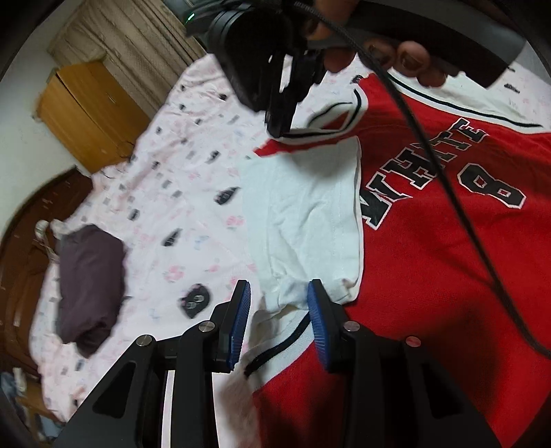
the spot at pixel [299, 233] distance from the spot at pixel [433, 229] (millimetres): 80
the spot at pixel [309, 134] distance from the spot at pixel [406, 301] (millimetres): 187
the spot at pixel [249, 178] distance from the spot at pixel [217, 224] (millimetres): 56
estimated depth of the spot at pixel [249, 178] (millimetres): 194
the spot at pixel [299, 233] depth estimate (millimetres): 133
